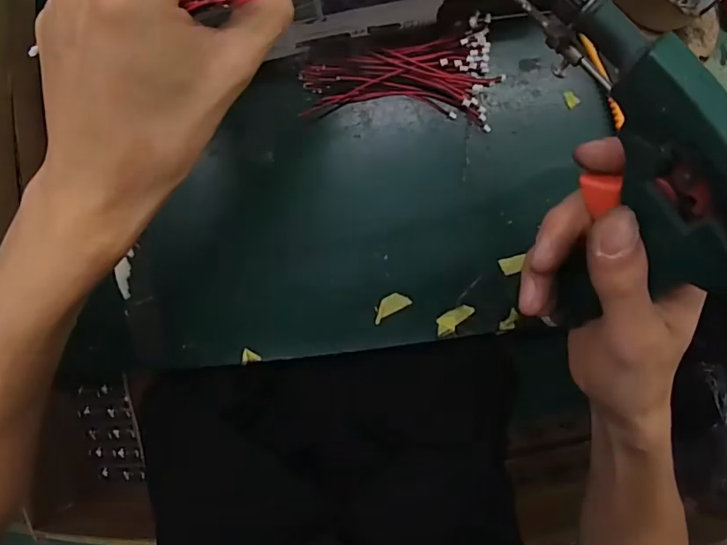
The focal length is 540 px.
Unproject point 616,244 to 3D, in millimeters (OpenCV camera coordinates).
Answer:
(92, -9, 180)

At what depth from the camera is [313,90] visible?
320 mm

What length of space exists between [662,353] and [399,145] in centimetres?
19.9

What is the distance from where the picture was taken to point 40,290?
7.22 inches

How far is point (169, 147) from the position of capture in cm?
18.0

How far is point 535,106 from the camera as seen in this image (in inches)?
12.83

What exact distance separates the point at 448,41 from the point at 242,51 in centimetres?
16.0

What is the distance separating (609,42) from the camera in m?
0.155

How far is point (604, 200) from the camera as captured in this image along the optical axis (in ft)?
0.683

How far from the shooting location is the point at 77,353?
1060mm

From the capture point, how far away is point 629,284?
0.190 metres

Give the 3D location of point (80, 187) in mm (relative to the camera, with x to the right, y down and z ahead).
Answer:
(-101, -30, 173)

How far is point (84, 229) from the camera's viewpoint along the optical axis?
180 mm

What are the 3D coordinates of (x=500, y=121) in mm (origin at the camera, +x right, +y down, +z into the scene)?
(88, -95, 327)
